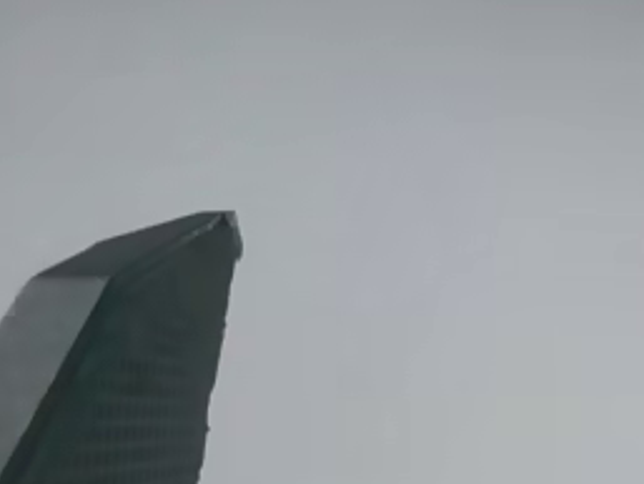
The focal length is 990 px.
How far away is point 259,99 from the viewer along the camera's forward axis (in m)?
0.85

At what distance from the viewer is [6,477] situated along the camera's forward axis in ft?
0.21

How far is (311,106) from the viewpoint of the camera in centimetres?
84.3

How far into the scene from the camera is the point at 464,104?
2.761ft

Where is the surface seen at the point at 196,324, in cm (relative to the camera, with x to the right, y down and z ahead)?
(-1.1, 0.7, 9.4)

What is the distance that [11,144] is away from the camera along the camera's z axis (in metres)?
0.84

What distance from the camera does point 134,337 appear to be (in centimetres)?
7.8

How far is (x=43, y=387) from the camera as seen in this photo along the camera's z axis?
69 millimetres

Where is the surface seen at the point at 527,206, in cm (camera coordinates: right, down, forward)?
(16.4, -2.8, 77.3)

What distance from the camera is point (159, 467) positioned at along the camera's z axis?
0.273ft

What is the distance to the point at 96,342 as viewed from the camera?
0.07 meters

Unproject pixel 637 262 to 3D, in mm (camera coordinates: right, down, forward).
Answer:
(240, 15, 730)
